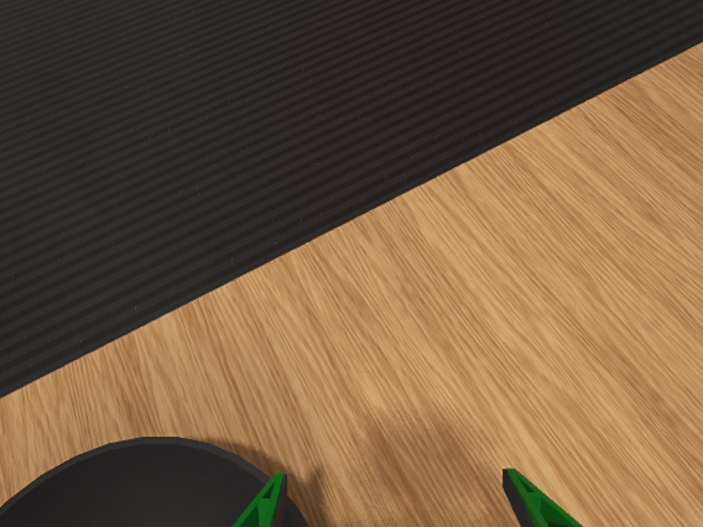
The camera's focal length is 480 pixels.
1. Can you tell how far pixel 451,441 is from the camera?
approximately 26.0 cm
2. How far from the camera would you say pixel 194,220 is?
approximately 108.1 cm
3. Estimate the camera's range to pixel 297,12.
approximately 139.7 cm
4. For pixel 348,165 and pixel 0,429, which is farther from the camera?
pixel 348,165
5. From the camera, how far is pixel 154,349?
approximately 29.5 cm
